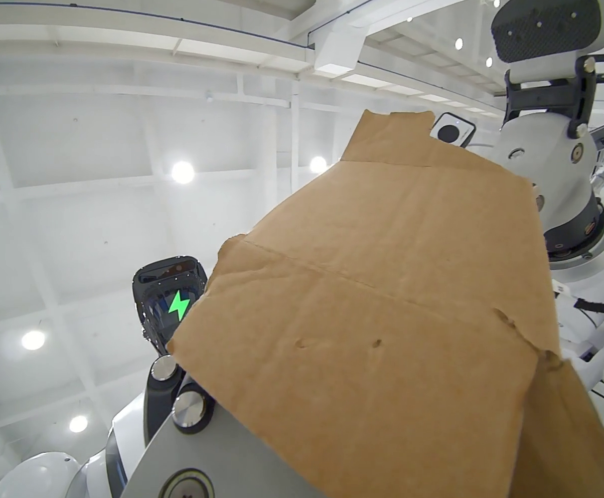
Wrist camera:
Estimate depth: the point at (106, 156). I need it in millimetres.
Approximately 2651 mm.
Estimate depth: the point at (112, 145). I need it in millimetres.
Approximately 2646 mm.
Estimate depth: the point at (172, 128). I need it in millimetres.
Approximately 2923 mm.
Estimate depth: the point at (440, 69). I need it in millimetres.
Approximately 4442 mm.
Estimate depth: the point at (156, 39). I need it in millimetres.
Approximately 2267 mm.
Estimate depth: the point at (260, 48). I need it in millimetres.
Approximately 2723 mm.
